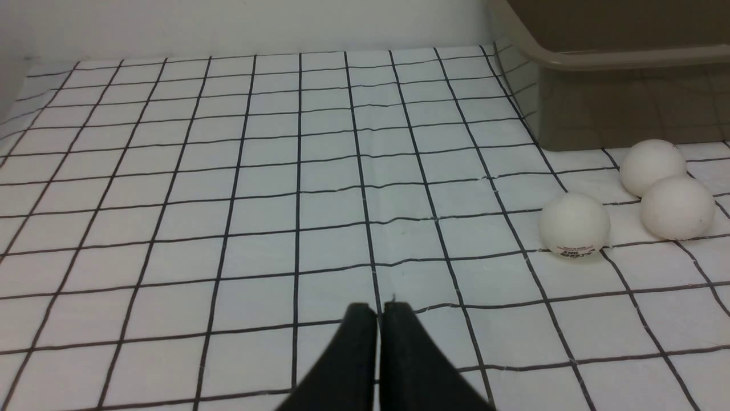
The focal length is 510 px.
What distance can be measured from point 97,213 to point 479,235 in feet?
0.946

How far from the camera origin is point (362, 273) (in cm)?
34.3

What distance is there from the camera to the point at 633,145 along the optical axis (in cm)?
42.2

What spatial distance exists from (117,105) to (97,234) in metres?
0.196

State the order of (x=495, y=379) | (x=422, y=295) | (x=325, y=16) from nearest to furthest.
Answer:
1. (x=495, y=379)
2. (x=422, y=295)
3. (x=325, y=16)

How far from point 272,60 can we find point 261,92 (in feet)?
0.233

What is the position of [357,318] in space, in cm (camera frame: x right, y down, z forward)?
(-0.2, 2.2, 10.6)

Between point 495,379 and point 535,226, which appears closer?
point 495,379

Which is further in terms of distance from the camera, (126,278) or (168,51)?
(168,51)

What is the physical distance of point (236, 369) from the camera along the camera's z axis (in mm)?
292

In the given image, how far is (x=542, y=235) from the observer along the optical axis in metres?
0.348

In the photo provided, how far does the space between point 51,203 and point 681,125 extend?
0.497m

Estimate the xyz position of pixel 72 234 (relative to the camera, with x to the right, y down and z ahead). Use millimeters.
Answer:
(-216, 17, 380)

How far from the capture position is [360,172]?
16.74 inches

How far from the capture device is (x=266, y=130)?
47.8cm

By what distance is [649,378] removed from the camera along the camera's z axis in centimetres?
27.8

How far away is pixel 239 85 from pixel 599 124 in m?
0.351

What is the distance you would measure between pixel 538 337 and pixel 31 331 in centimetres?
30.5

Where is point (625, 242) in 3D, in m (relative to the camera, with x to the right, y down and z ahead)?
(0.176, 0.021, 0.352)

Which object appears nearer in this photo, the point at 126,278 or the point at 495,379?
the point at 495,379

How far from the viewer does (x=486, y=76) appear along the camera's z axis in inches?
21.18

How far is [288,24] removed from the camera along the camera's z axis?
0.577m

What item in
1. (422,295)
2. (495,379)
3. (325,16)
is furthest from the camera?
(325,16)
